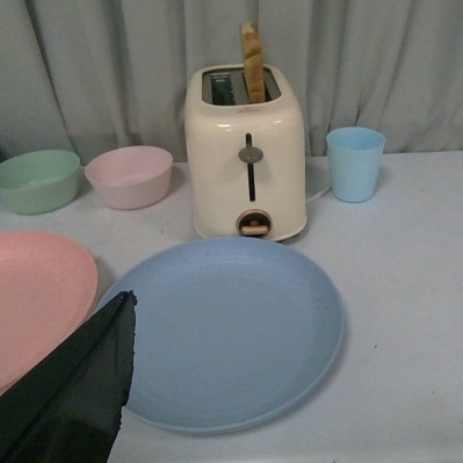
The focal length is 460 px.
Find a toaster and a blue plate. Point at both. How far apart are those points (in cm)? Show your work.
Toaster: at (243, 144), depth ≈ 46.8 cm
Blue plate: at (240, 315), depth ≈ 44.7 cm
Difference in the image plane ≈ 16.7 cm
Depth difference = 46.8 − 44.7 = 2.1 cm
Distance = √(difference in the image plane² + depth difference²) = √(16.7² + 2.1²) = 16.8 cm
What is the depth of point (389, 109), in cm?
69.9
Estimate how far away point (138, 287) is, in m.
0.47
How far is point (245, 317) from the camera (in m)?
0.45
